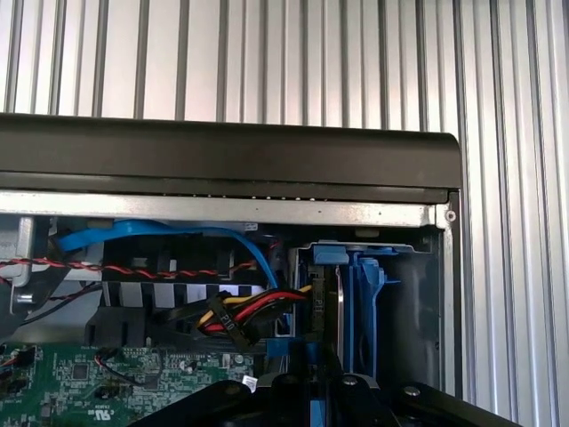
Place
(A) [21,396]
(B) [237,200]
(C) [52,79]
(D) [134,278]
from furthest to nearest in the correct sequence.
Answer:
(C) [52,79], (A) [21,396], (D) [134,278], (B) [237,200]

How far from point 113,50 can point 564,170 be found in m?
0.474

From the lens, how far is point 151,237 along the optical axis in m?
0.217

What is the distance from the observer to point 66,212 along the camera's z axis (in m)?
0.153

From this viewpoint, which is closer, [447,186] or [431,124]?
[447,186]

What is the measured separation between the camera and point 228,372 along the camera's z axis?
0.296 metres

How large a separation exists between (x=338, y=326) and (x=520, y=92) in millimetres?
344

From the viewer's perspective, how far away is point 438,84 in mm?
360

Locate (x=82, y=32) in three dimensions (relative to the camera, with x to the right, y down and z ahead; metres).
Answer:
(-0.199, -0.182, 0.341)

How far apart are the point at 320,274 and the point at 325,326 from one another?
2.6 cm

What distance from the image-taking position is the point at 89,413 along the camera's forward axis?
0.286 metres

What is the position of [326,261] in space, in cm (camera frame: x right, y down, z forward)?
(2.0, 2.1, 16.8)

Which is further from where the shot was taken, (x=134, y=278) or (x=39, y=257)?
(x=134, y=278)

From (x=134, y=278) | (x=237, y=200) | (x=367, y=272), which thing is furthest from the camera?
(x=134, y=278)

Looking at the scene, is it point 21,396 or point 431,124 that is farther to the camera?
point 431,124

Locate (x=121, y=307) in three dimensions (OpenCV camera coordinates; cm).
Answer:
(-10.4, 5.8, 22.3)

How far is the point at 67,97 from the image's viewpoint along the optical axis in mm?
335

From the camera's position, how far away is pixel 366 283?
0.196 metres

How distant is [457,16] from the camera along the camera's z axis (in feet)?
1.204

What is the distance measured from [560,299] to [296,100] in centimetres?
33.0

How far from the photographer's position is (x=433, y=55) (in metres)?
0.362

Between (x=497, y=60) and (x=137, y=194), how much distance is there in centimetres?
39.1

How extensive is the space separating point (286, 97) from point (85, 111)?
19.5cm
